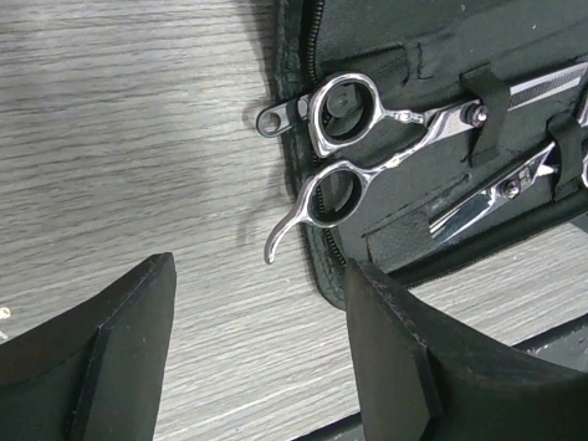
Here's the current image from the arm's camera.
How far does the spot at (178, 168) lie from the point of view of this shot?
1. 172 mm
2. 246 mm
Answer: 1
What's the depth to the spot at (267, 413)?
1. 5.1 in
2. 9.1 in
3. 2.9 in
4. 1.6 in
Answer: 2
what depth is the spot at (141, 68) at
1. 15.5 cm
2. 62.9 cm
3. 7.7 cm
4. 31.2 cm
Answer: 1
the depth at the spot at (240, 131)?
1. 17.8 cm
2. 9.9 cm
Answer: 1
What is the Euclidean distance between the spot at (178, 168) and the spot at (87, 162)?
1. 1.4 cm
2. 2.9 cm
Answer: 2
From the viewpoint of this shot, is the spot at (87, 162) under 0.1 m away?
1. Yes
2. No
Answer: 2
